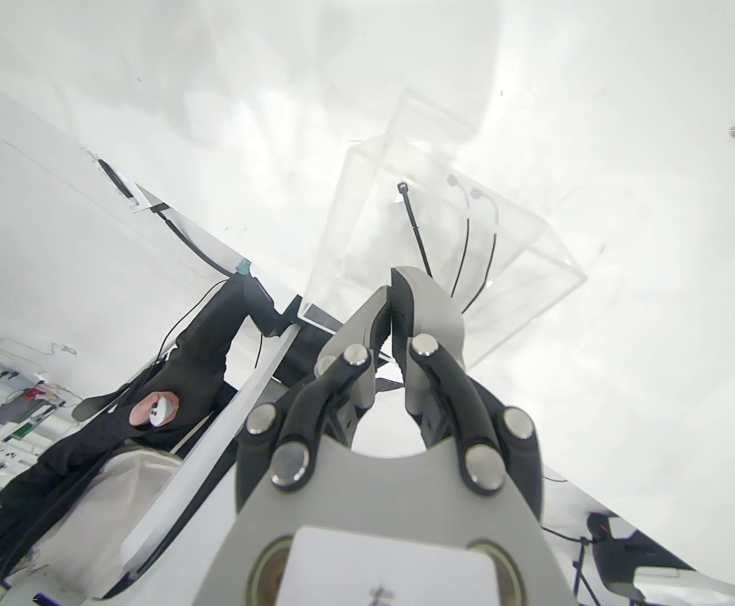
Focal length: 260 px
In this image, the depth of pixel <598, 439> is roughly 20.7 centimetres.
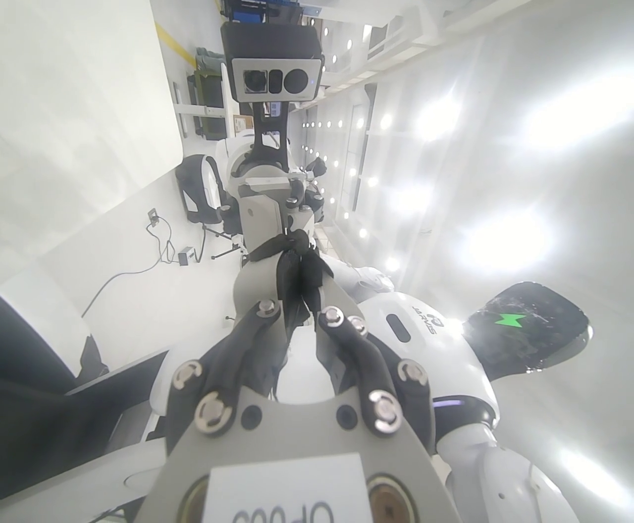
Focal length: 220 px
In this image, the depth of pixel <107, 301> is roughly 120.3 centimetres.
